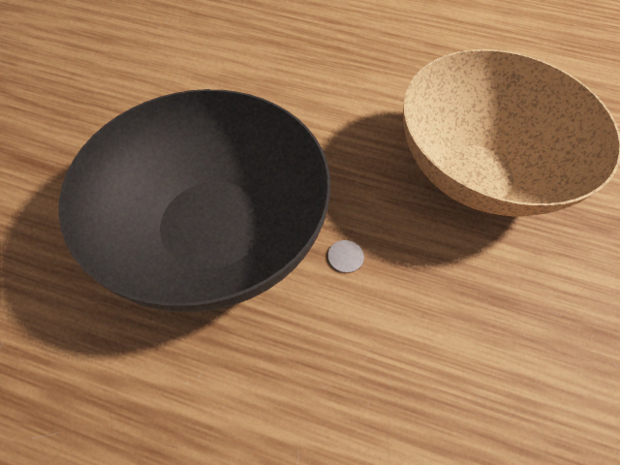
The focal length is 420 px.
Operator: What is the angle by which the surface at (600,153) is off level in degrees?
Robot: 70
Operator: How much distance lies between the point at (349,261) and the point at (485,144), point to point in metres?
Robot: 0.164
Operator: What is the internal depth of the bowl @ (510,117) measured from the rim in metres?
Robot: 0.060
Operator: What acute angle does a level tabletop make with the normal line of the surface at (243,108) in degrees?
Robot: 12
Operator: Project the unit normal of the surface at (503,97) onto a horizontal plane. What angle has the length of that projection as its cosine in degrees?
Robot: 36
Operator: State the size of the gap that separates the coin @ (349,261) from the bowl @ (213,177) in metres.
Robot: 0.027
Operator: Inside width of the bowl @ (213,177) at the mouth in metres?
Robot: 0.163
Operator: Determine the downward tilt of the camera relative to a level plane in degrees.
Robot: 59
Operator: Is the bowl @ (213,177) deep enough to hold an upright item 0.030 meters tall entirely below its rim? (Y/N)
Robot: Y
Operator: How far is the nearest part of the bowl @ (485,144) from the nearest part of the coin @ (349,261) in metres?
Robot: 0.068
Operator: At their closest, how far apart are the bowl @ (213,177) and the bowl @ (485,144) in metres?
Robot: 0.059
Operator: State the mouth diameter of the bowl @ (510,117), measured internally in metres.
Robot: 0.144
